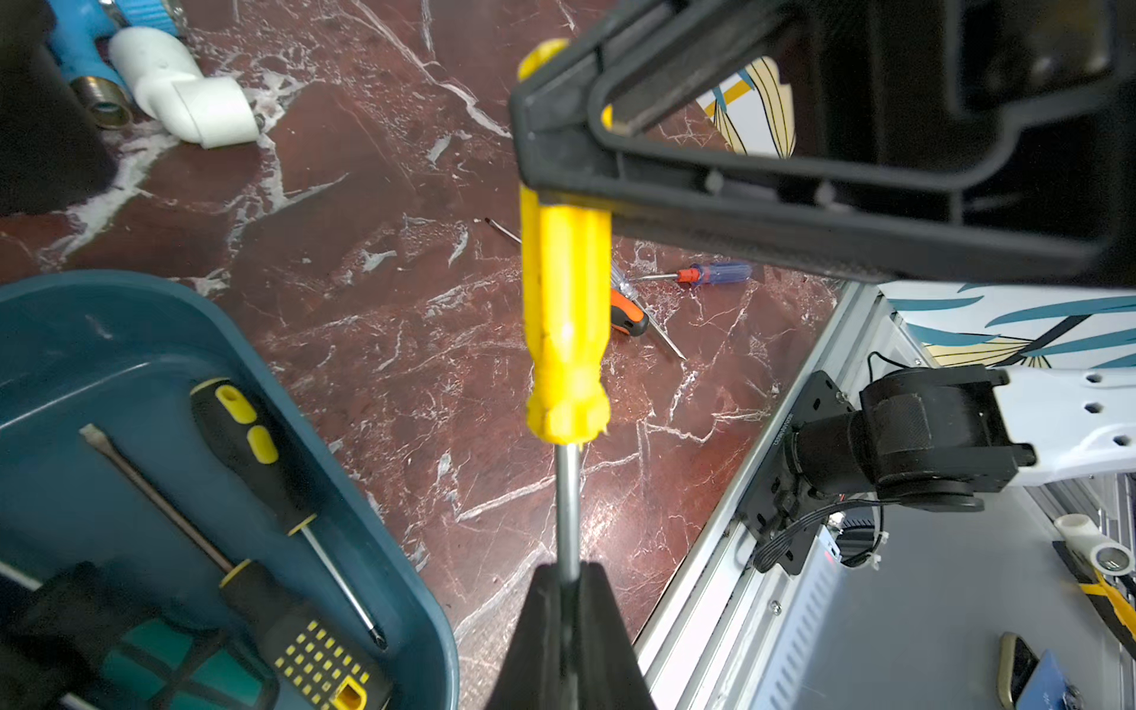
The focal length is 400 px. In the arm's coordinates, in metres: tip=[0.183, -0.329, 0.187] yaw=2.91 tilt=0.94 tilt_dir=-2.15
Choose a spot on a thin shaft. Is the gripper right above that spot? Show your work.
Thin shaft: at (309, 536)
Spot straight below the gripper: (443, 549)
Gap right in the image ≈ -0.070 m
Gap up in the image ≈ 0.007 m
Image right, in the arm's axes = (cos(yaw), sin(yaw)) = (cos(2.91), sin(2.91)) = (-0.973, 0.230)
Image up, in the arm's axes = (-sin(yaw), cos(yaw)) = (-0.230, -0.973)
Move = gap right × image right + gap up × image up = -0.070 × (-0.973, 0.230) + 0.007 × (-0.230, -0.973) = (0.067, -0.023) m
New position = tip + move = (0.183, -0.329) + (0.067, -0.023) = (0.250, -0.352) m
Distance to move = √(0.067² + (-0.023)²) = 0.071 m
Lined up (within 0.02 m)? 0.071 ≥ 0.02, so no
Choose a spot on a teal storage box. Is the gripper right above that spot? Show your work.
Teal storage box: at (112, 344)
Spot straight below the gripper: (443, 549)
Gap right in the image ≈ -0.167 m
Gap up in the image ≈ 0.086 m
Image right, in the arm's axes = (cos(yaw), sin(yaw)) = (cos(2.91), sin(2.91)) = (-0.973, 0.230)
Image up, in the arm's axes = (-sin(yaw), cos(yaw)) = (-0.230, -0.973)
Move = gap right × image right + gap up × image up = -0.167 × (-0.973, 0.230) + 0.086 × (-0.230, -0.973) = (0.143, -0.122) m
New position = tip + move = (0.183, -0.329) + (0.143, -0.122) = (0.326, -0.451) m
Distance to move = √(0.143² + (-0.122)²) = 0.188 m
Lined up (within 0.02 m)? 0.188 ≥ 0.02, so no
